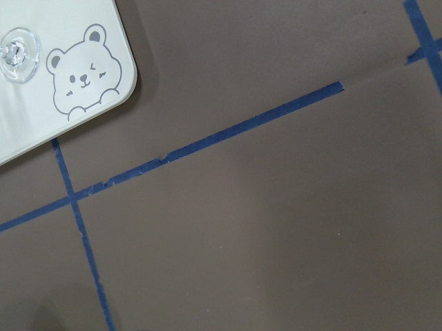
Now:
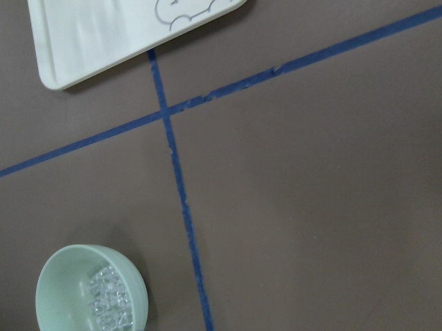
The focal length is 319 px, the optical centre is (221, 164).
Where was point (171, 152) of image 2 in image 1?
[81, 235]
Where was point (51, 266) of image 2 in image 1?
out of view
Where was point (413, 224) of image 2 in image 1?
[286, 296]
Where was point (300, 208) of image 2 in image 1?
[195, 285]
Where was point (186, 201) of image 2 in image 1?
[99, 281]
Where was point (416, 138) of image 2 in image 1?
[281, 220]
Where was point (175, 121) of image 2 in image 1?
[81, 205]
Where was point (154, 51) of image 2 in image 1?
[56, 140]
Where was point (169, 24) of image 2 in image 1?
[67, 114]
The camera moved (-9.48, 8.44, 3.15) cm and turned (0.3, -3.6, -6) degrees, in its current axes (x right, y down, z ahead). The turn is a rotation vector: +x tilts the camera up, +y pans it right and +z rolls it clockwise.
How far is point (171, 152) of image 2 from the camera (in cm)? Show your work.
Match in image 1: (81, 235)
Lens distortion: small
Corrected for the turn = (81, 235) rotated by (-0.3, 3.6, 6) degrees = (98, 221)
Parallax in x = 98 − 171 = -73 px
Pixels from centre = 98 − 221 = -123 px
Depth = (focal length × move right − pixels from centre × move ahead) / parallax = (319 × (-9.48) − (-123) × 3.15) / (-73) = (-3024.12 − (-387.45)) / (-73) = -2636.67 / (-73) = 36.1 cm
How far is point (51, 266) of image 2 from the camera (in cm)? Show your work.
Match in image 1: out of view, so can't triangulate
Depth ≈ 35.6 cm
